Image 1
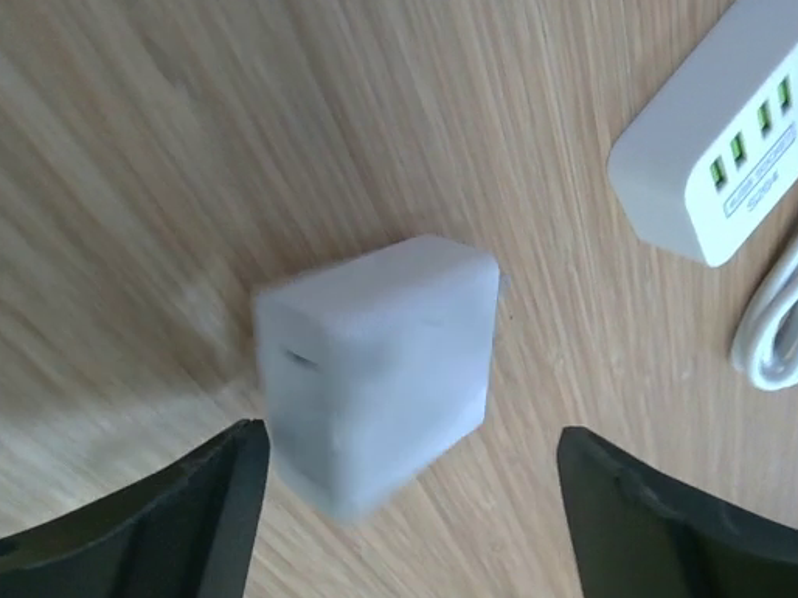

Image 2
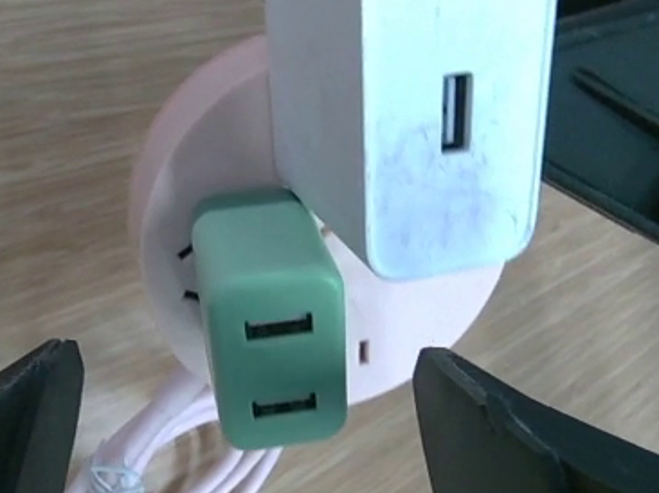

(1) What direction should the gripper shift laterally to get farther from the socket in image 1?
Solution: left
